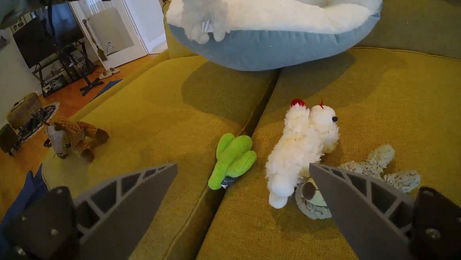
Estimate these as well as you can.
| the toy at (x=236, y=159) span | 0.089 meters. |
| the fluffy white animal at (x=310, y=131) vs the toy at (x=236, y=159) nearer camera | The fluffy white animal. |
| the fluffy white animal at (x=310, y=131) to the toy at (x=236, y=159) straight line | 0.126 meters. |
